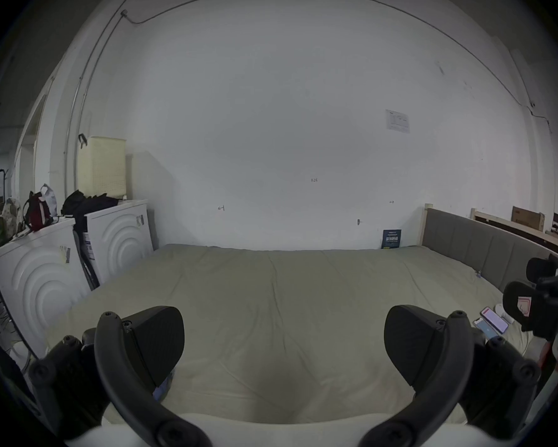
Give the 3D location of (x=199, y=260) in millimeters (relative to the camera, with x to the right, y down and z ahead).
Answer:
(-463, 213, 960)

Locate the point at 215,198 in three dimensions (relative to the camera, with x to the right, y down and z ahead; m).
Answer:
(-0.452, -0.177, 1.206)

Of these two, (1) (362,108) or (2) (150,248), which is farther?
(2) (150,248)

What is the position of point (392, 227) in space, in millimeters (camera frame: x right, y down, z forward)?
(881, 34, 1200)

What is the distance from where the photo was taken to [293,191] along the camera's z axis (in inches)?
46.33

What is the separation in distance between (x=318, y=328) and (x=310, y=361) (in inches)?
5.12

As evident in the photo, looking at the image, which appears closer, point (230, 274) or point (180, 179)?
point (230, 274)

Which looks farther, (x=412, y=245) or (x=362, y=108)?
(x=412, y=245)

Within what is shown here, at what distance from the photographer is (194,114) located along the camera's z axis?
106.9cm

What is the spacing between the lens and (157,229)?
128.3 centimetres

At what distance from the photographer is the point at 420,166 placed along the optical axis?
1081 millimetres

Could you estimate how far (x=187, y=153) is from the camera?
1.14 m

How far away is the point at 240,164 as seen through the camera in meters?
1.15

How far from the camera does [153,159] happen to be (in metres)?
1.16

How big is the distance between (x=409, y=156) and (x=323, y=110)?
0.75 metres

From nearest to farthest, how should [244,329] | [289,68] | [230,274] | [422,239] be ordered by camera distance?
1. [244,329]
2. [230,274]
3. [289,68]
4. [422,239]

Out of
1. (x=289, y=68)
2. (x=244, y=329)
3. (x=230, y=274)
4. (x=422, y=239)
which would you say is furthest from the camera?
(x=422, y=239)

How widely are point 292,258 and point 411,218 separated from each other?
1.02m

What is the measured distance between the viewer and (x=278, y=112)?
1058 millimetres

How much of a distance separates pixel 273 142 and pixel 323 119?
38.3 centimetres

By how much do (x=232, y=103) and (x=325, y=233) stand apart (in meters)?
1.14

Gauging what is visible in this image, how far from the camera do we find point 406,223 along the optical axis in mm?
1188

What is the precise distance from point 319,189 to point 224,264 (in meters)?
0.77
